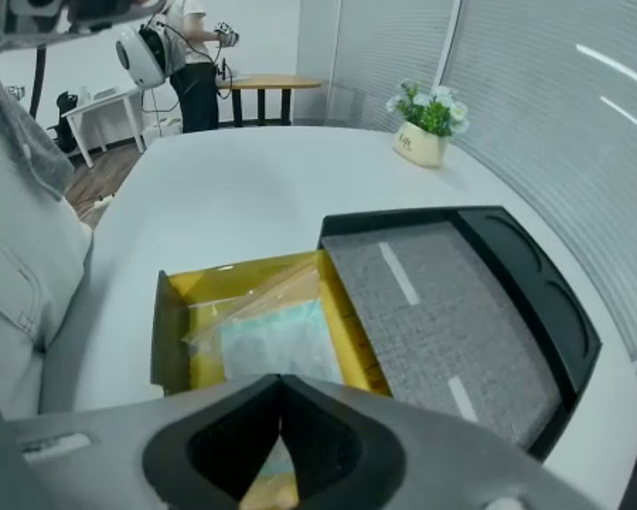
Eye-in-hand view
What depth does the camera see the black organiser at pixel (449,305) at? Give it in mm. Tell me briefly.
143mm, roughly.

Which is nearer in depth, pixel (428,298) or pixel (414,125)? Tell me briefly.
Pixel (428,298) is nearer.

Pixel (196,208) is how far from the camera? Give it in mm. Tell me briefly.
Around 254mm.

